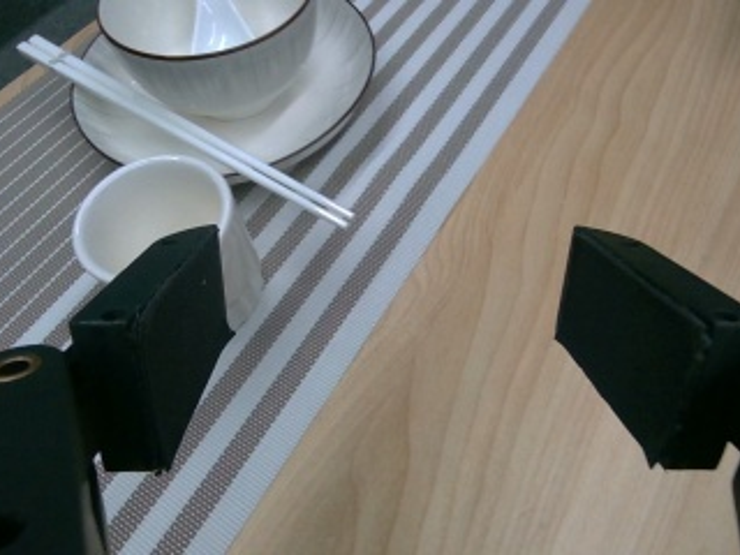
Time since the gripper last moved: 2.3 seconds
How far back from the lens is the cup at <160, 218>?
Roughly 23.2 centimeters.
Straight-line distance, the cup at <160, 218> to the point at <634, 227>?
Roughly 24.0 centimeters.
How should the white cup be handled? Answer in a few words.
Grip gently and keep it upright.
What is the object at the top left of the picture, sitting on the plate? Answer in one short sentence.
It is a white bowl with a dark rim.
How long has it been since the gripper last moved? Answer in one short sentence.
It has been 2.3 seconds since the gripper last moved.
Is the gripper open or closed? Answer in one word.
Open
